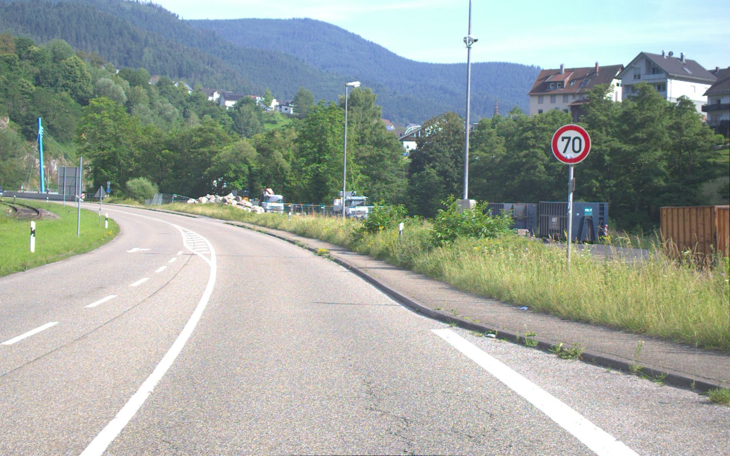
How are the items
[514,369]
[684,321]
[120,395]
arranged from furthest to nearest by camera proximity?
[684,321] → [514,369] → [120,395]

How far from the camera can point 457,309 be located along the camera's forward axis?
65.7 ft

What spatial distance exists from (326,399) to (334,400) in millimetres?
113

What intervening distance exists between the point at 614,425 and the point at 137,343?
7.87 meters

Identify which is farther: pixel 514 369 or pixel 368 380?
pixel 514 369

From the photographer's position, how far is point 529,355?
14510 millimetres

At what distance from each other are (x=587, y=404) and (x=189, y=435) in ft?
11.1

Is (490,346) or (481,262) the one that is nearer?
(490,346)

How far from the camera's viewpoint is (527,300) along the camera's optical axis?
19.9 metres

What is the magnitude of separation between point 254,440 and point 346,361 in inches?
191

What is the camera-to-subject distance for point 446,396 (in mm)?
11263

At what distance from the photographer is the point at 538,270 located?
860 inches

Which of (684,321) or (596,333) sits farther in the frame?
(596,333)

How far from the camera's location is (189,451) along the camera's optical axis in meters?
8.62

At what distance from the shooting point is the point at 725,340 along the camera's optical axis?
44.3 ft

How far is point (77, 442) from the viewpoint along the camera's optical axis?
29.4 feet

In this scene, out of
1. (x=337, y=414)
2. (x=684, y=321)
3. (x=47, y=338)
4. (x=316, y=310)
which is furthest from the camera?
(x=316, y=310)

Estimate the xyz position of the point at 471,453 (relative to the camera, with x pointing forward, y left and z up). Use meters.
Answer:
(8.57, -0.72, -1.51)

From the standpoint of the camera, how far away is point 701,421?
32.4 ft

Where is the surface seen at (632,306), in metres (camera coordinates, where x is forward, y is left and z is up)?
(16.43, -3.41, -1.04)

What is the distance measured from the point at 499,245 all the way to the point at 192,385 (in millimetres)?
16190

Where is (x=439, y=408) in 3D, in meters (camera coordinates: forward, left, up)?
(10.67, -0.63, -1.50)

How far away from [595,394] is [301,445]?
3465 millimetres
